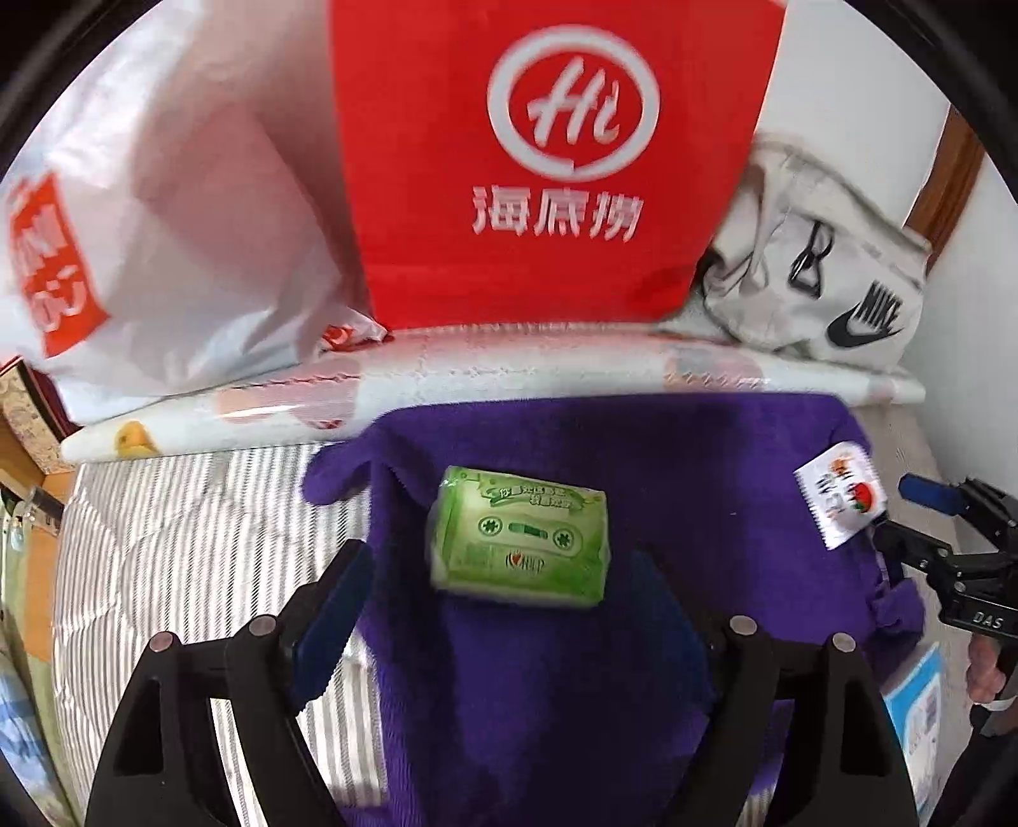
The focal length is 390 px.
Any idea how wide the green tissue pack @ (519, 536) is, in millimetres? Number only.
55

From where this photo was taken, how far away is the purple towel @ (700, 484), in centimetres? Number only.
20.6

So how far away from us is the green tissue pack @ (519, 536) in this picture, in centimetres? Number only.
16.0

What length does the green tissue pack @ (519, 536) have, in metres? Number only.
0.079

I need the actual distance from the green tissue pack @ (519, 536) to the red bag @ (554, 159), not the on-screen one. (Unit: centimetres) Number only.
18.2

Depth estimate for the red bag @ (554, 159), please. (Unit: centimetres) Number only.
15.8

